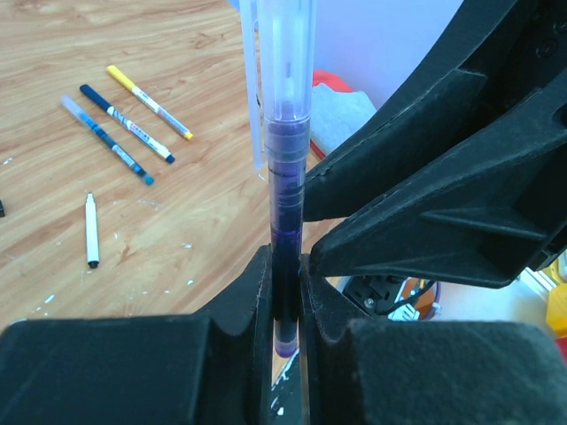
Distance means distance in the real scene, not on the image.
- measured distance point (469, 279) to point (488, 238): 0.018 meters.
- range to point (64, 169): 0.365 meters.
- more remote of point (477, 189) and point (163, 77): Point (163, 77).
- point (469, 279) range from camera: 0.123 meters.
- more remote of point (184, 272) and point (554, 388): Point (184, 272).
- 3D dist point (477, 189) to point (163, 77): 0.504 meters.
